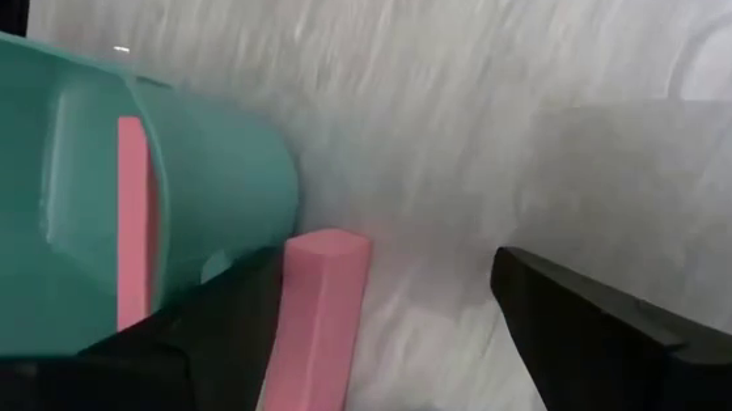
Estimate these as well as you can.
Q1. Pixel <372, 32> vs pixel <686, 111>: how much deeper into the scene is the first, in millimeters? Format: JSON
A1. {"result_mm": 30}

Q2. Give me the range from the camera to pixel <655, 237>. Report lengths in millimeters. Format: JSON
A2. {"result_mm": 97}

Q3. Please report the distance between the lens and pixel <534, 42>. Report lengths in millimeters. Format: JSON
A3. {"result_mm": 105}

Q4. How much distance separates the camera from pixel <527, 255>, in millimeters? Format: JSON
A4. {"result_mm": 100}

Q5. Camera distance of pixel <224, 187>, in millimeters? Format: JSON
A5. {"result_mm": 98}

